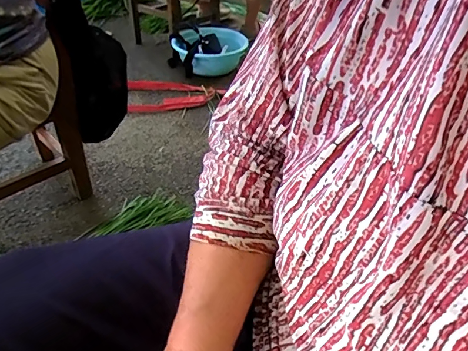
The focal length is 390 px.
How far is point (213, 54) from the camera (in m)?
1.606
